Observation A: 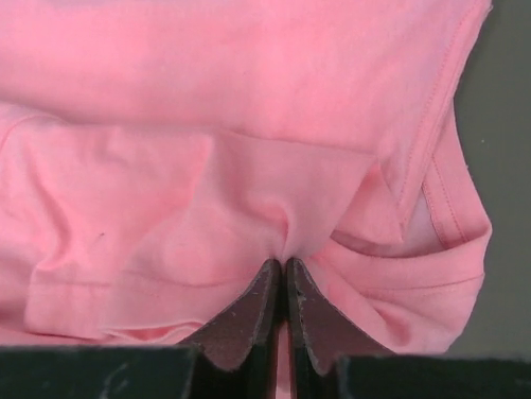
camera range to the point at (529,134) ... 190 millimeters
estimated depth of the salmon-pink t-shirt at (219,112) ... 202 millimeters
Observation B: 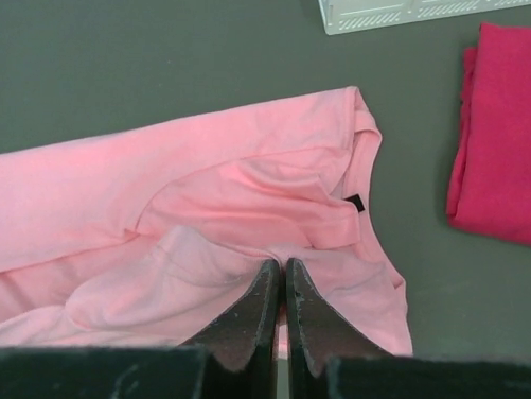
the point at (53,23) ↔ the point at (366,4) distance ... 327 millimeters
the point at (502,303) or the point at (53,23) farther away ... the point at (53,23)
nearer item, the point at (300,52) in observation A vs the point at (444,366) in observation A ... the point at (444,366) in observation A
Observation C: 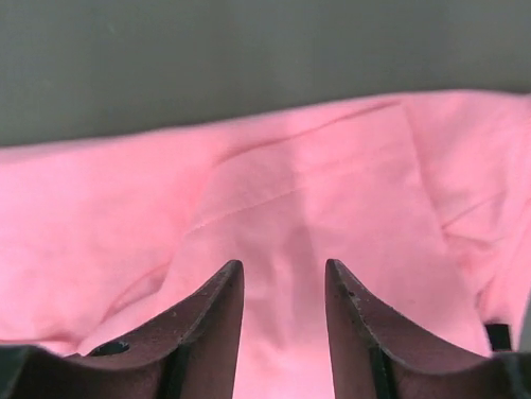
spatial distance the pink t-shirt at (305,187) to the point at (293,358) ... 74 millimeters
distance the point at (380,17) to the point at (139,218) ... 136 millimeters
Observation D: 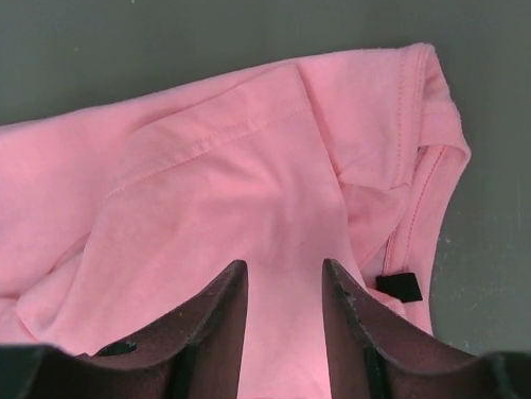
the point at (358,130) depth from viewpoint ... 189 millimeters
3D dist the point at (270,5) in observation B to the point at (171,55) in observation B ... 117 millimeters
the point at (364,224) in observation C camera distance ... 174 millimeters
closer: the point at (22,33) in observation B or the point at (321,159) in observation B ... the point at (321,159) in observation B
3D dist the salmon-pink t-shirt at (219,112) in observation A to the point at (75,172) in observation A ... 70 millimeters
